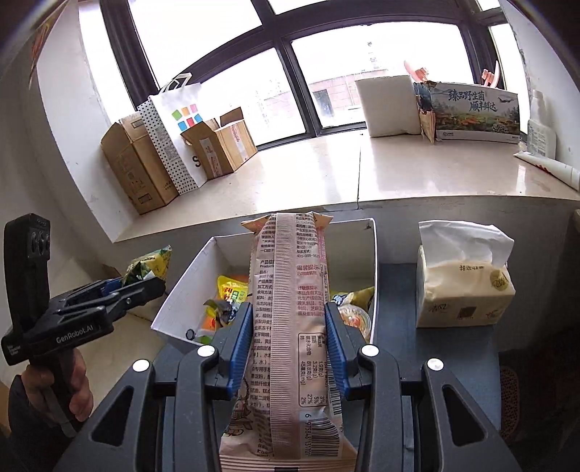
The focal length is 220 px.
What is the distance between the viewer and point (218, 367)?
0.231ft

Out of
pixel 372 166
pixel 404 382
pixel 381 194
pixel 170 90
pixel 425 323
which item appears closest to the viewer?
pixel 404 382

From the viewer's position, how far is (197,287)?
36.1 centimetres

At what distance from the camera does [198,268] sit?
1.206 feet

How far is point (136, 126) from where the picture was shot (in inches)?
22.60

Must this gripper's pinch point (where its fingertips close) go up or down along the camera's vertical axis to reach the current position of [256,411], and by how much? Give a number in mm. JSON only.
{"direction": "down", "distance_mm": 34}

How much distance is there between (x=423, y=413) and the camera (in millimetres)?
48

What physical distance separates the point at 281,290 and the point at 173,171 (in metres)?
0.781

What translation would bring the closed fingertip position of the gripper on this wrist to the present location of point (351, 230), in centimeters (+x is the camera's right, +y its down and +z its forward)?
(9.2, -6.7, 17.6)

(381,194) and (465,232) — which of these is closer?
(465,232)

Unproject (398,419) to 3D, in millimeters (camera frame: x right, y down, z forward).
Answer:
(31, 46, 43)

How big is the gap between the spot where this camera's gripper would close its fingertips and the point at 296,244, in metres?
0.041

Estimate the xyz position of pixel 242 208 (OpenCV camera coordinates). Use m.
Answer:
(-0.085, -0.085, 0.432)

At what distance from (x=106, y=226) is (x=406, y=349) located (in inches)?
40.11

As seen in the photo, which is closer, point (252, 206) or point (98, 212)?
point (252, 206)

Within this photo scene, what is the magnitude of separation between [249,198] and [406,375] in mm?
448

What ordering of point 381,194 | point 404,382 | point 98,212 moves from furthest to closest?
1. point 98,212
2. point 381,194
3. point 404,382

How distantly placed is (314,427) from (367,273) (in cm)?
29.8

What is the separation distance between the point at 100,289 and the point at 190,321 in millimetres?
186

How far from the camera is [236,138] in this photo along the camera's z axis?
72.9cm

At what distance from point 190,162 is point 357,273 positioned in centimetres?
67.0

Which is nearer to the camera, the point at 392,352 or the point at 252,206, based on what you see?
the point at 392,352

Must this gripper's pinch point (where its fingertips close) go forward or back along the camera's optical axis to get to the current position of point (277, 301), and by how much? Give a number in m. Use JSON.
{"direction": "back", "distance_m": 0.020}

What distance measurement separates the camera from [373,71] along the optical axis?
21.51 inches

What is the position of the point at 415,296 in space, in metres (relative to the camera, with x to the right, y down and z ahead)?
(0.202, 0.069, 0.299)

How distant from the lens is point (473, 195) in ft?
0.764

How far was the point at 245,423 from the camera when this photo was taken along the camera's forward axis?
0.082 meters
